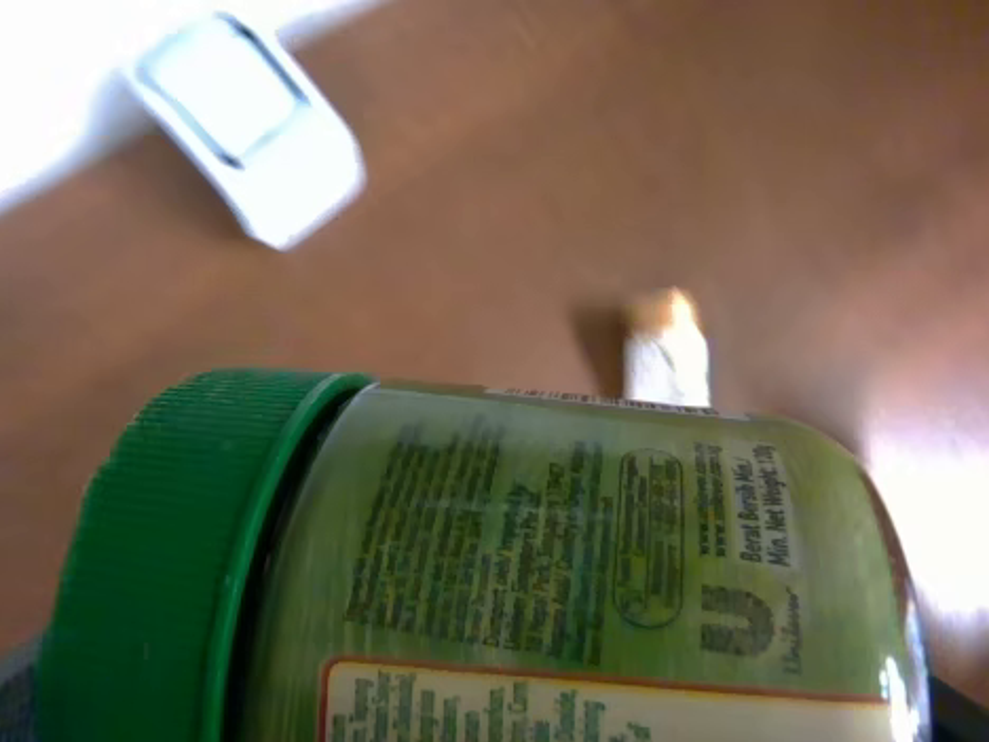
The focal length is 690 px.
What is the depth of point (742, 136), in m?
0.56
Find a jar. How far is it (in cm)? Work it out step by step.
Location: (616, 571)
Endpoints: (66, 565), (905, 565)
Span in the image = 905 - 66 = 839 px
Actual span ≈ 8.8 cm
Depth = focal length * actual span / span in the image = 690 * 8.8 / 839 = 7.2 cm
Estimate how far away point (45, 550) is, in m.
0.44
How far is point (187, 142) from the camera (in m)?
0.44
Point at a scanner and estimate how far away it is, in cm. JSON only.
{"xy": [246, 127], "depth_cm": 44.5}
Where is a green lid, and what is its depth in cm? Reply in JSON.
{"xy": [176, 571], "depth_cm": 6.8}
